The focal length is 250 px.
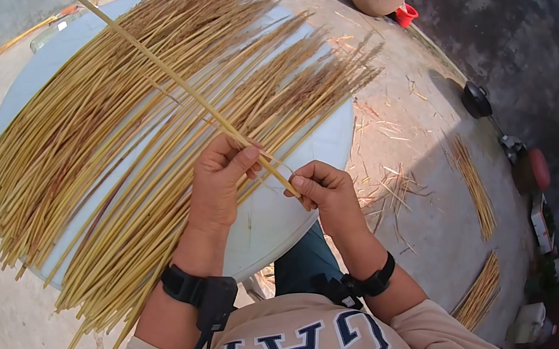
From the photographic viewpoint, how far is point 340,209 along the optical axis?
0.979ft

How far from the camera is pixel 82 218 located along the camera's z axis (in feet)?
0.973

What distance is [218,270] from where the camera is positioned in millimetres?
286

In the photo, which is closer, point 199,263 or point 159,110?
point 199,263

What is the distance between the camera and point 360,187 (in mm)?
1256

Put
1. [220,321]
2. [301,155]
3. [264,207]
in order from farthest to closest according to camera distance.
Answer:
1. [301,155]
2. [264,207]
3. [220,321]

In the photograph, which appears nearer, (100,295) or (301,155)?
(100,295)

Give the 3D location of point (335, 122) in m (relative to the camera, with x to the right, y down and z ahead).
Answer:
(0.107, -0.099, 0.464)

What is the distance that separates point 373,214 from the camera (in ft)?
3.997

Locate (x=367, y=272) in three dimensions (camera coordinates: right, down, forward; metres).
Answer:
(0.124, 0.131, 0.311)

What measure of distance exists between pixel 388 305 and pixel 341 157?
10.20 inches

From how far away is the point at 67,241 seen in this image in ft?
0.903

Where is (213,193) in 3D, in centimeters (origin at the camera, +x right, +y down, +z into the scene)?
(-7.1, 2.1, 26.3)

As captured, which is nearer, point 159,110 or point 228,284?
point 228,284

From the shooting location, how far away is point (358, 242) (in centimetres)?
30.3

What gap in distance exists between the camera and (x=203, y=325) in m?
0.234

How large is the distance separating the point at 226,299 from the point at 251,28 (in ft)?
1.870

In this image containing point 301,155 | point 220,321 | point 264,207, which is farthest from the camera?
point 301,155

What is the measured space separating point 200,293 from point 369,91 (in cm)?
168.4

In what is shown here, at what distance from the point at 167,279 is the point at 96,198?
18.6 cm

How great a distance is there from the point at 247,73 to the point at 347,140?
0.766 feet

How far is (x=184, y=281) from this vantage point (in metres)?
0.248

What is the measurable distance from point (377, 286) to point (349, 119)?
0.322m
